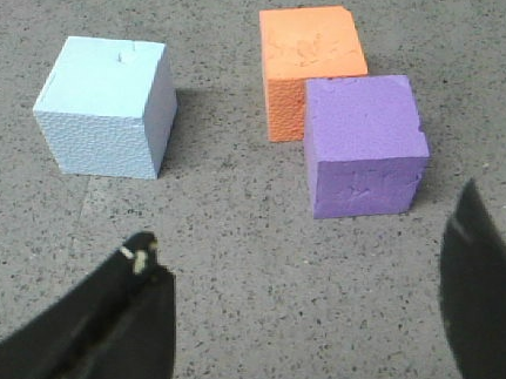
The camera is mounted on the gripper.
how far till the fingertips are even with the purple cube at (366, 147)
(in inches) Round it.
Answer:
7 inches
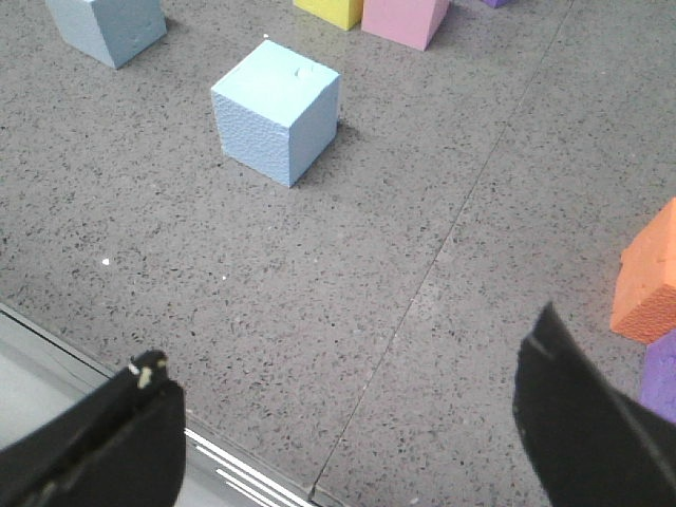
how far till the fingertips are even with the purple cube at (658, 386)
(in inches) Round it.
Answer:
5 inches
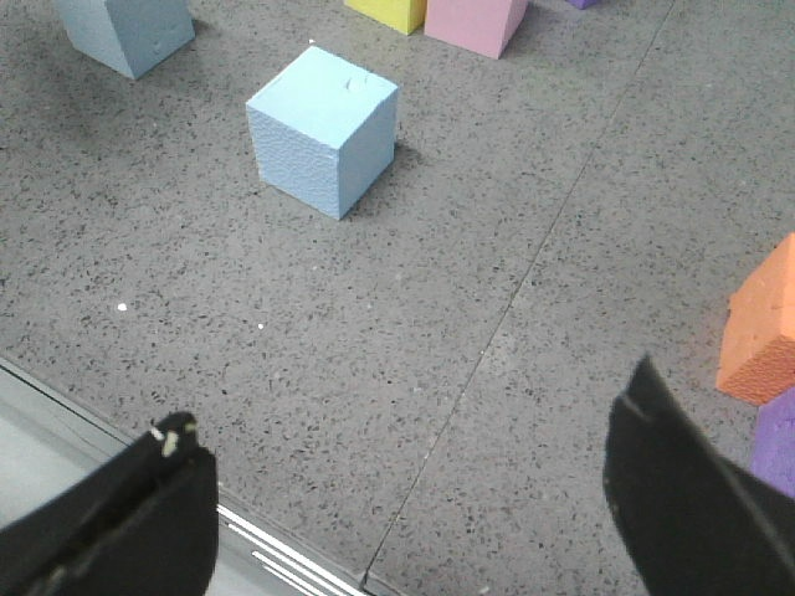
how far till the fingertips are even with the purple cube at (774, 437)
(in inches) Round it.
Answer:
6 inches
